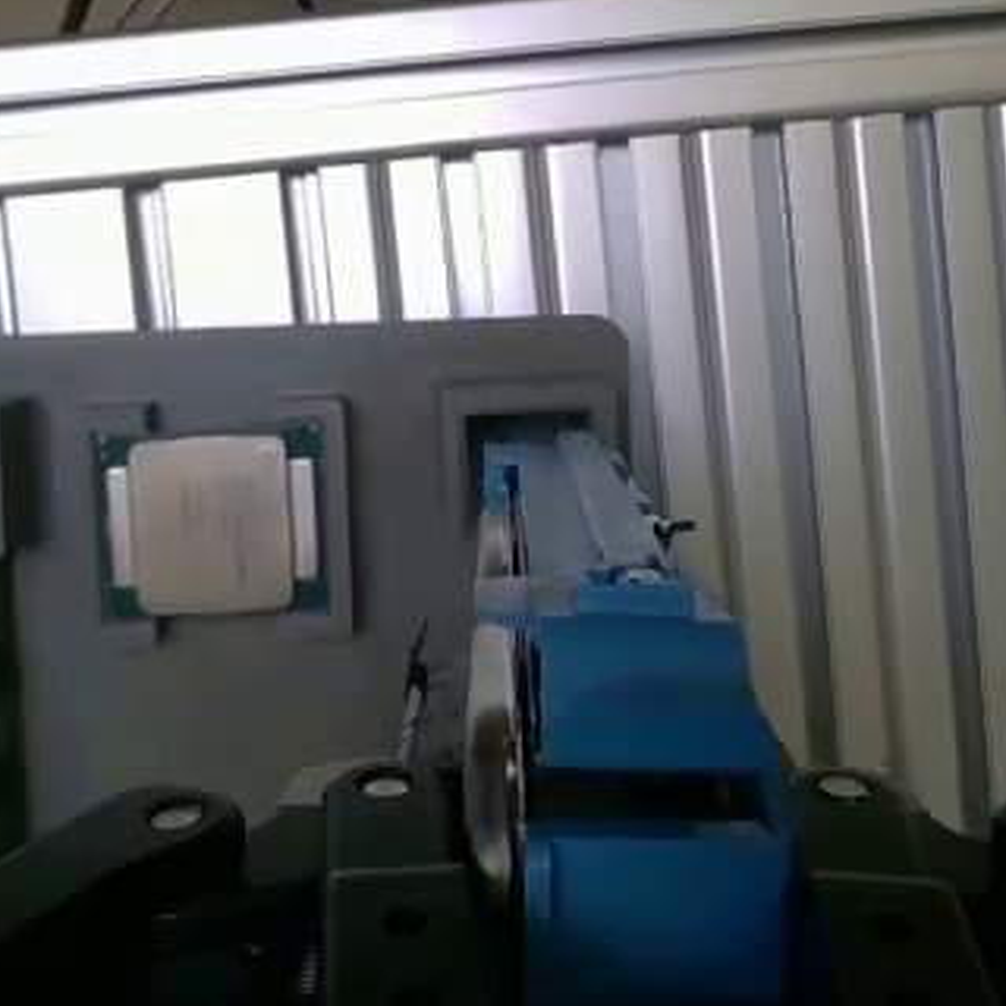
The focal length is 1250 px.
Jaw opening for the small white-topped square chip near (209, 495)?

Probably around 3.8 cm.

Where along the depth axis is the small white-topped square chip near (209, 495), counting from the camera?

Maybe 29.5 cm.

